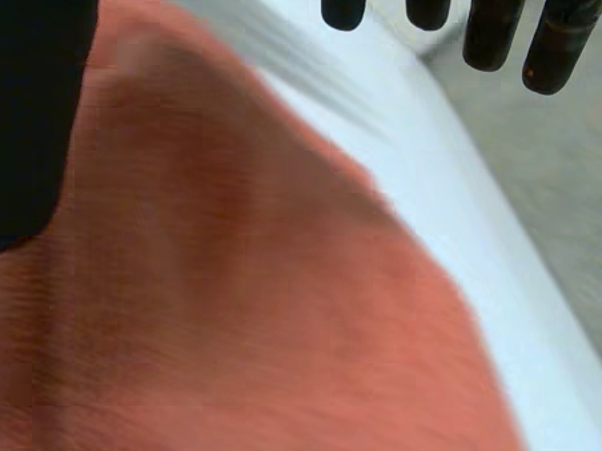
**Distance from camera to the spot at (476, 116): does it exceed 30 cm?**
Yes

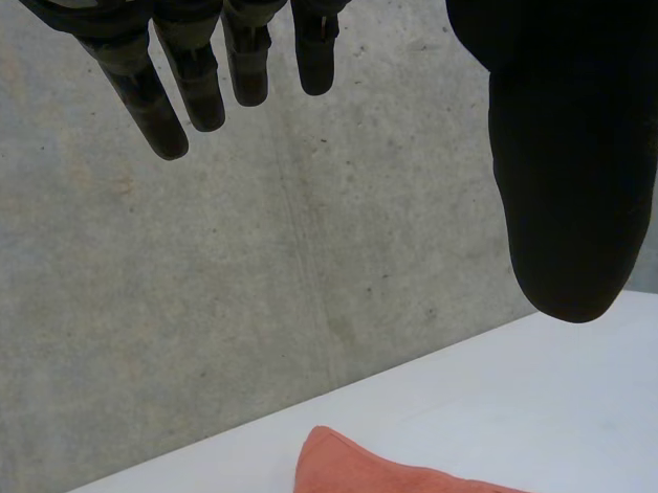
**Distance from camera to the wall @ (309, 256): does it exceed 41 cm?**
Yes

